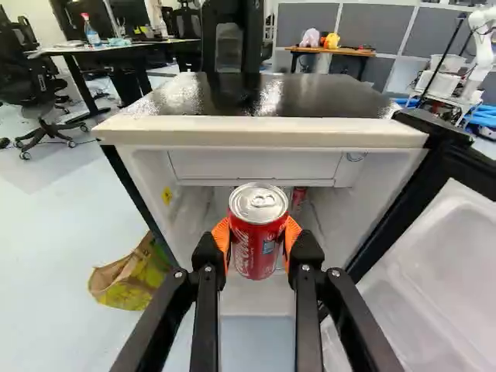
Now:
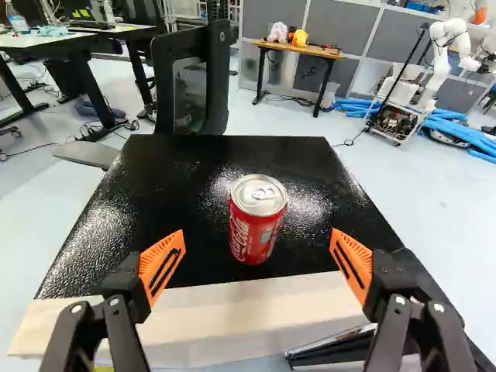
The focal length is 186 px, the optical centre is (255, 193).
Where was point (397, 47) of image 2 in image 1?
[434, 43]
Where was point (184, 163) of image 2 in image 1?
[222, 81]
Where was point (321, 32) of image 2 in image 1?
[354, 35]
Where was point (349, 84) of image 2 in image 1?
[385, 83]
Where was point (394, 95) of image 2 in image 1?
[433, 88]
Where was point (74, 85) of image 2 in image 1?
[132, 91]
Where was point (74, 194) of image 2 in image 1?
hidden
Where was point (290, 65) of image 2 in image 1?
[322, 68]
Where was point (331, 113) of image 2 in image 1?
hidden
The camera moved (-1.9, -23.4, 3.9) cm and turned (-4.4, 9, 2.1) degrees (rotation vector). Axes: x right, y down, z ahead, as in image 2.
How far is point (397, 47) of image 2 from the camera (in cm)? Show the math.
Same point in image 1: (434, 43)
Lens distortion: too large to triangulate
Depth ≈ 226.5 cm
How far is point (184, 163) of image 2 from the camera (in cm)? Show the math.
Same point in image 1: (222, 81)
Lens distortion: small
Corrected for the turn = (222, 81) rotated by (4.4, -9, -2.1) degrees = (183, 57)
Disparity in y = 57 − 163 = -106 px
Pixels from centre = 57 − 193 = -136 px
Depth = (focal length × move down − pixels from centre × move ahead) / disparity = (186 × (-23.4) − (-136) × 3.9) / (-106) = (-4352.4 − (-530.4)) / (-106) = -3822 / (-106) = 36.1 cm
